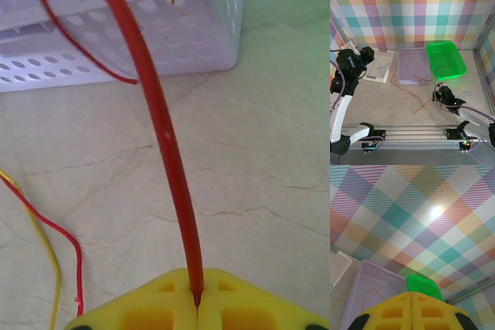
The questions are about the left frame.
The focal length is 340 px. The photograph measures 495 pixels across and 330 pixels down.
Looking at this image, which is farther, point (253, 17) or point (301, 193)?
point (253, 17)

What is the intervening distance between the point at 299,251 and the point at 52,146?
0.186 m

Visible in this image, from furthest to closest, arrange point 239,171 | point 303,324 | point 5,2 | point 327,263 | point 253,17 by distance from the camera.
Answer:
point 5,2 → point 253,17 → point 239,171 → point 327,263 → point 303,324

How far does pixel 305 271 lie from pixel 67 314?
138 mm

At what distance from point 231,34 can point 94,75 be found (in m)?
0.102

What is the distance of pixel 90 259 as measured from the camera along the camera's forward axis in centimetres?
21.2

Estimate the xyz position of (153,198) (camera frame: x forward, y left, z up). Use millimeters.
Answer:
(208, 7, -20)

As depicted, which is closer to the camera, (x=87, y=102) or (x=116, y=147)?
(x=116, y=147)

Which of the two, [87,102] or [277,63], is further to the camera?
[87,102]

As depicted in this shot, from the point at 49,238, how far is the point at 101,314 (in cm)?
17.3

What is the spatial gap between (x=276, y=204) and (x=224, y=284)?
0.342ft

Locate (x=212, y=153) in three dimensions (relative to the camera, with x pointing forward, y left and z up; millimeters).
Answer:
(201, -28, 7)

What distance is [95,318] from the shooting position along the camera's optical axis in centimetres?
6.9

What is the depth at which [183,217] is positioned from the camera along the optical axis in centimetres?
7.4

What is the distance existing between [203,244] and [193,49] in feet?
0.363

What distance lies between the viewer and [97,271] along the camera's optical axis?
0.207m

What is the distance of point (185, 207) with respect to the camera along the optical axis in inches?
2.89

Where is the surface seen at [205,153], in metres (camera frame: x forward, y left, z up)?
(0.202, -0.025, 0.007)

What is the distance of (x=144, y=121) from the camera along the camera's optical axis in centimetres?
23.0

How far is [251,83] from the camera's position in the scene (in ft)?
0.673

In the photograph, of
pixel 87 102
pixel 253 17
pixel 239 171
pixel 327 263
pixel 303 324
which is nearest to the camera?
pixel 303 324

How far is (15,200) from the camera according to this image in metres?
0.255

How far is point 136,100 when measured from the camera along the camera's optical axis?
0.784 feet
